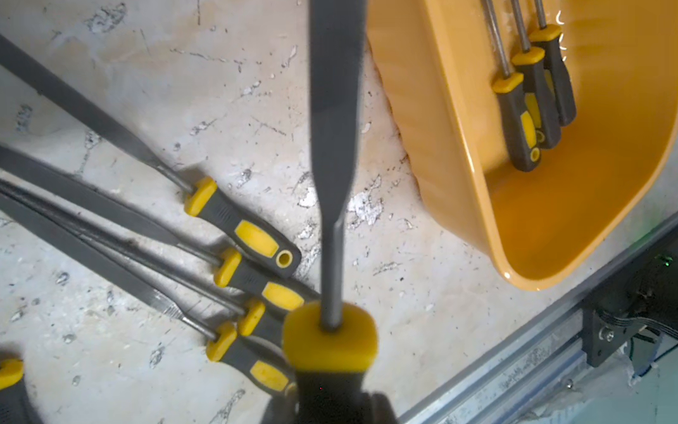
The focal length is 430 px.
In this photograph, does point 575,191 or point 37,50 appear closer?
point 37,50

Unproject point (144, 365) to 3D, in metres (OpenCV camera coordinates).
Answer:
(-0.087, 0.063, 0.197)

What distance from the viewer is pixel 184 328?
20.1 centimetres

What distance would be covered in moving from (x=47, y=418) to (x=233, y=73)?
0.508ft

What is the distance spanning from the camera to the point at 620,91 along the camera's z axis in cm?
26.1

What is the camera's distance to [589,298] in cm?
38.0

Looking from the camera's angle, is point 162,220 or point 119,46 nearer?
point 119,46

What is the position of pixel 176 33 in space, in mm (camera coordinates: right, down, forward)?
(-64, -67, 163)

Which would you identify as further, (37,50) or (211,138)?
(211,138)

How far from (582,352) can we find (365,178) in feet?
0.986

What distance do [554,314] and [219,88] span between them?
32.0 centimetres

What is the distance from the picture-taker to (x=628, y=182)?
252mm

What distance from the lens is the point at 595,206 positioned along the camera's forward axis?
0.251m

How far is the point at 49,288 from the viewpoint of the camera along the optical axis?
0.553ft

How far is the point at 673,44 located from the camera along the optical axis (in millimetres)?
227

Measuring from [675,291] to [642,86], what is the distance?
0.219m

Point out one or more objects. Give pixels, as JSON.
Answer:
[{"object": "held file", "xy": [335, 54]}]

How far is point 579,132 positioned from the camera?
0.280 metres
